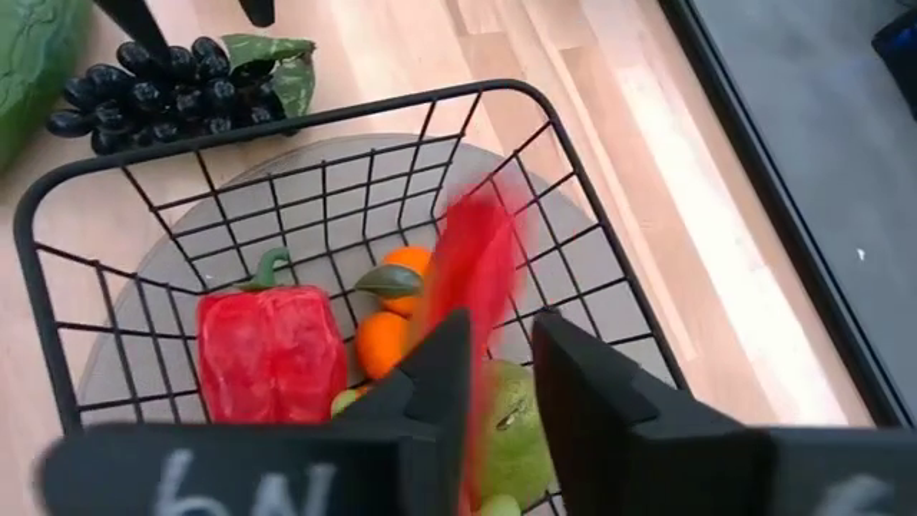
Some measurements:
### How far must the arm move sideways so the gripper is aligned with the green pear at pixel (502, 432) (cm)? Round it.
right by 1 cm

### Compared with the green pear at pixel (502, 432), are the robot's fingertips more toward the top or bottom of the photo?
top

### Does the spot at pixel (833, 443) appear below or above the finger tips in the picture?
below

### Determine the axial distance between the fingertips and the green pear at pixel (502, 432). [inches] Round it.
3 in

